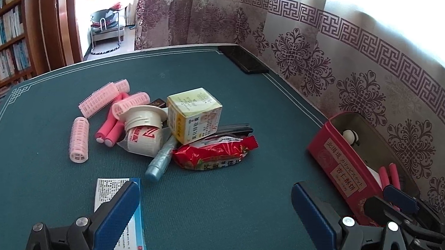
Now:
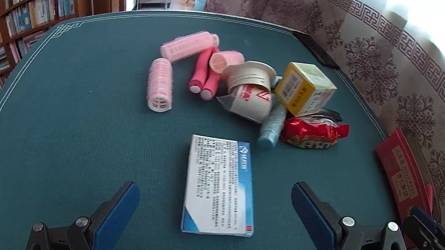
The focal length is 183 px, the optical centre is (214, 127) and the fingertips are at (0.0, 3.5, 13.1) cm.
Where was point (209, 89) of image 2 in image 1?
[109, 138]
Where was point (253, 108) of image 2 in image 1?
[143, 146]
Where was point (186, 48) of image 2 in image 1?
[96, 102]
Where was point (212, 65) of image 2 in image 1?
[115, 114]
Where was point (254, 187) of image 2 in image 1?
[146, 213]
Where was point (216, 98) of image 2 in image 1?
[117, 144]
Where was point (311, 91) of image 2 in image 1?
[184, 120]
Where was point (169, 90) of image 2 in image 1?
[85, 143]
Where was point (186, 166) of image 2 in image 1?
[93, 204]
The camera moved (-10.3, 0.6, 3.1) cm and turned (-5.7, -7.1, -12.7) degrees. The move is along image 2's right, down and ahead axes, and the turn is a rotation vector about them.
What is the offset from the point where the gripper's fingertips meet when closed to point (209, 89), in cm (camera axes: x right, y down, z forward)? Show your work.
Same point in image 1: (109, 138)
Lens distortion: too large to triangulate
Estimated depth ≈ 19.5 cm
Right of the camera = (x - centre x) * depth / focal length = (209 - 214) * 19.5 / 183 = -0.5 cm
Down from the camera = (y - centre y) * depth / focal length = (89 - 127) * 19.5 / 183 = -4.0 cm
From the fingertips = (right, down, depth) - fingertips = (-0.5, -4.0, 19.5) - (0.0, 3.5, 13.1) = (-0.5, -7.5, 6.4) cm
Would closing now pinch that exact spot? no
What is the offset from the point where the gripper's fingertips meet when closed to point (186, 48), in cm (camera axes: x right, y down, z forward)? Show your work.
Same point in image 1: (96, 102)
Lens distortion: too large to triangulate
Estimated depth ≈ 23.0 cm
Right of the camera ≈ -3.8 cm
Down from the camera ≈ -10.8 cm
From the fingertips = (right, down, depth) - fingertips = (-3.8, -10.8, 23.0) - (0.0, 3.5, 13.1) = (-3.8, -14.3, 9.9) cm
Would closing now pinch that exact spot? no
